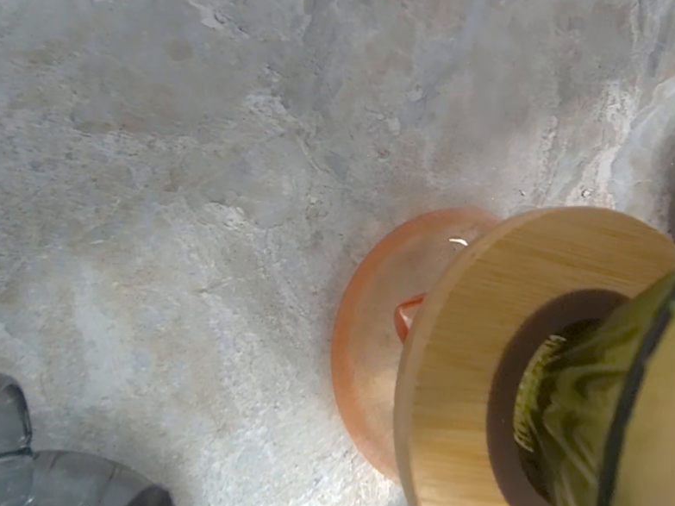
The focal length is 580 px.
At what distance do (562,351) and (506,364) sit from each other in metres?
0.015

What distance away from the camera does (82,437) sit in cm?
22.1

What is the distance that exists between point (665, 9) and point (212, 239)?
0.241 m

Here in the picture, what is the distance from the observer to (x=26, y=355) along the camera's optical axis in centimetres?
21.6

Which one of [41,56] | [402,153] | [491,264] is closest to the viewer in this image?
[491,264]

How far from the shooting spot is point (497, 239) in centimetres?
14.2

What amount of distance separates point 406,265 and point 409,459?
96 millimetres

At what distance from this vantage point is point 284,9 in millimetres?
226

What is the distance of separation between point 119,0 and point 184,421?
0.476 ft

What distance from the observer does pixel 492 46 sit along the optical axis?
24.6cm

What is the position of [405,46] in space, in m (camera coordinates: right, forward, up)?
(0.030, 0.237, 0.082)

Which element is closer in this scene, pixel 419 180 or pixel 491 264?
pixel 491 264

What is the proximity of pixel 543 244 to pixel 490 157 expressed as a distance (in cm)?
11.1

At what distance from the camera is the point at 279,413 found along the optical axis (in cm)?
23.4

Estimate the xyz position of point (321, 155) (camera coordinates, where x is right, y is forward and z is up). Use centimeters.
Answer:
(-0.5, 23.2, 3.7)

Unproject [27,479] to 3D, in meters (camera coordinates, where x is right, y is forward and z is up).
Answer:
(-0.089, 0.192, -0.061)

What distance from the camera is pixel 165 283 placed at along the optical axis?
223mm

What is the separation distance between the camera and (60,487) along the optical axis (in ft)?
0.635

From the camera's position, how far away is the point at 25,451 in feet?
0.650

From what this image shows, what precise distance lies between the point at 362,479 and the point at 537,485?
4.30 inches

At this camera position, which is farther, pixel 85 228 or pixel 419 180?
pixel 419 180

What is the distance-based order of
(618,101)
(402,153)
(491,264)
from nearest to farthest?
1. (491,264)
2. (402,153)
3. (618,101)

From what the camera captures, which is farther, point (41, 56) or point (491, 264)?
point (41, 56)
